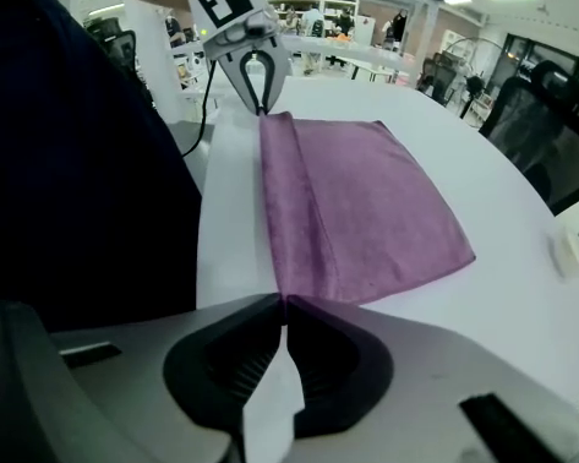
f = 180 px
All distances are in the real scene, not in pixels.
How far is point (x=334, y=173) to point (x=339, y=129)?
Answer: 116 mm.
what depth is point (x=247, y=219) at
Answer: 185 mm.
Which is further off, point (x=339, y=129) or point (x=334, y=173)?
Answer: Point (x=339, y=129).
Depth check: is point (x=216, y=262) in front of point (x=427, y=219) from the camera's point of view? Answer yes or no.
Answer: Yes.
So which is further, point (x=395, y=213) or point (x=377, y=120)?
Answer: Point (x=377, y=120).
Length of the straight line joining point (x=427, y=219) and point (x=395, y=213)?
Answer: 42 mm.
Between point (x=247, y=219) and point (x=377, y=120), what's the distance?
Answer: 315 mm.
